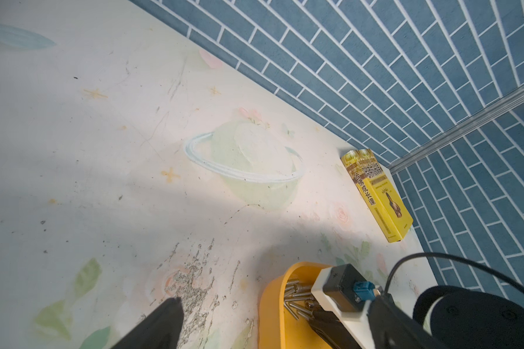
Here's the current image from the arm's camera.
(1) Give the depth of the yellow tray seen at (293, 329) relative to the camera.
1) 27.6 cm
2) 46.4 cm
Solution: 1) 27.6 cm
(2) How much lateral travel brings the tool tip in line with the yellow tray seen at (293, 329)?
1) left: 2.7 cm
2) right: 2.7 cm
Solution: 2) right: 2.7 cm
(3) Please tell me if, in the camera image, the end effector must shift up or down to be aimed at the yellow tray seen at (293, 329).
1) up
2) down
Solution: 2) down
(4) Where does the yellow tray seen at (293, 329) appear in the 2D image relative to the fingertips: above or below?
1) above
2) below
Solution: 2) below
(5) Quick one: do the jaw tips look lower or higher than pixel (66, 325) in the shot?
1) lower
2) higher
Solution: 2) higher
